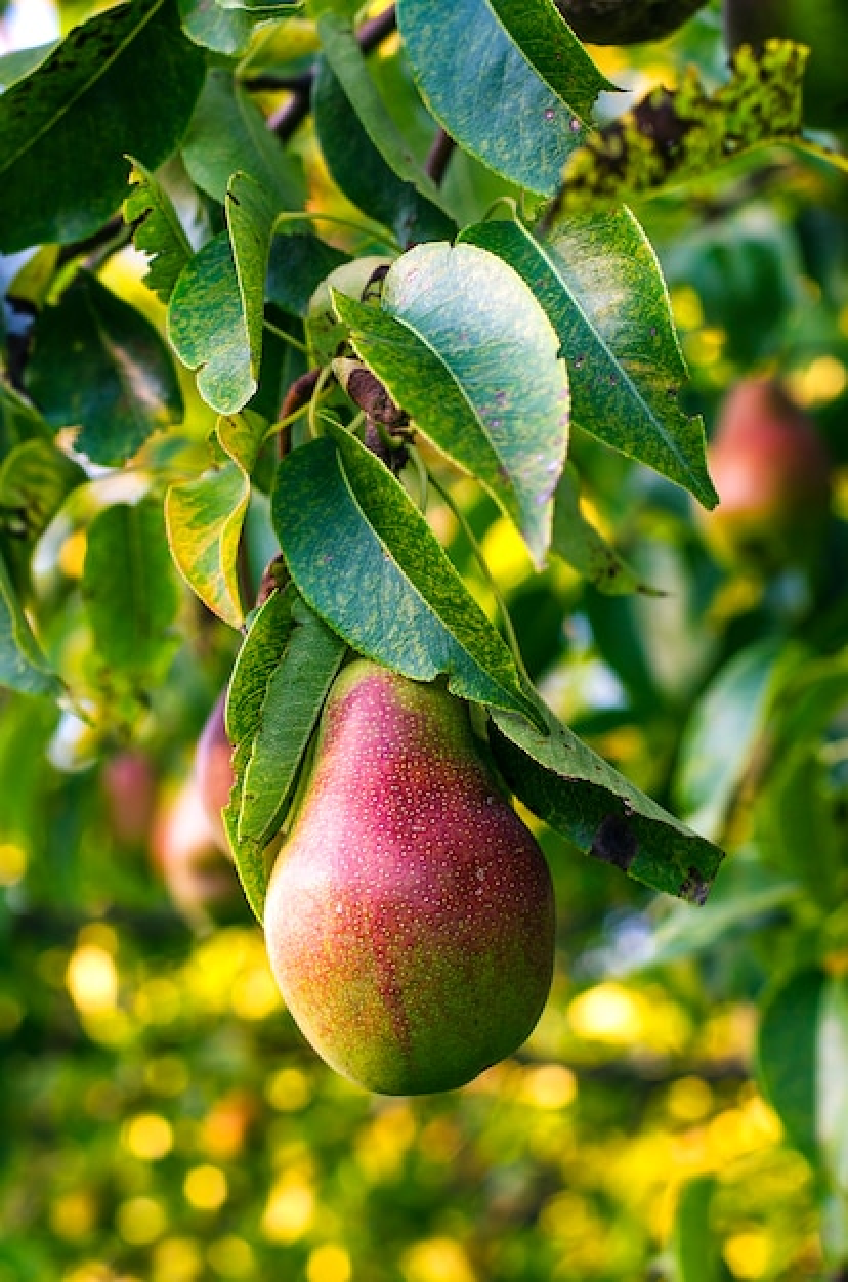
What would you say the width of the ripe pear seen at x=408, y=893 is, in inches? 2.5 inches
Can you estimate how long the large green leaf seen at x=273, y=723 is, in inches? 3.0 inches
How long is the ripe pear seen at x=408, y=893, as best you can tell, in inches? 3.7 inches
